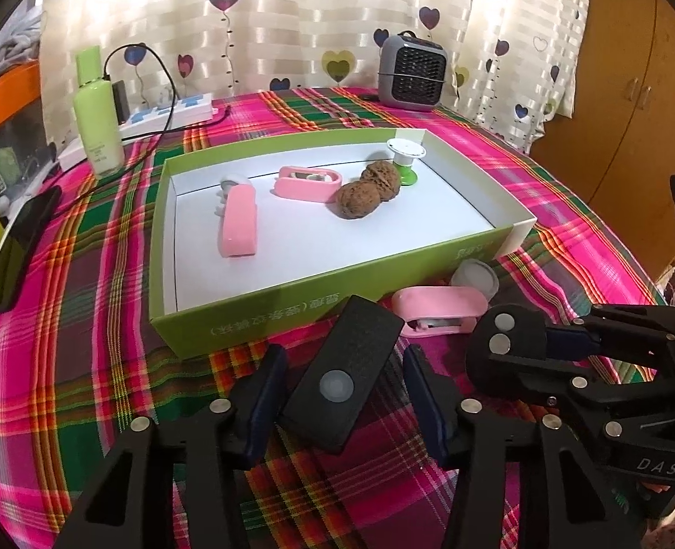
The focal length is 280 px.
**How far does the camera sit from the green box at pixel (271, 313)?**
The camera is separated from the green box at pixel (271, 313) by 4.6 in.

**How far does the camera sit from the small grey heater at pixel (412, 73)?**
The camera is separated from the small grey heater at pixel (412, 73) by 14.1 in.

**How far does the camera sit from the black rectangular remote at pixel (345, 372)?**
The camera is separated from the black rectangular remote at pixel (345, 372) by 4.1 in.

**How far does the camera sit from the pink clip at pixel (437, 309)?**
The camera is separated from the pink clip at pixel (437, 309) by 5.0 in.

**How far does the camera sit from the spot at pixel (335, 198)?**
The camera is separated from the spot at pixel (335, 198) by 7.3 in.

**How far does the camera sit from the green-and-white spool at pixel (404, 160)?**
The camera is separated from the green-and-white spool at pixel (404, 160) by 8.5 in.

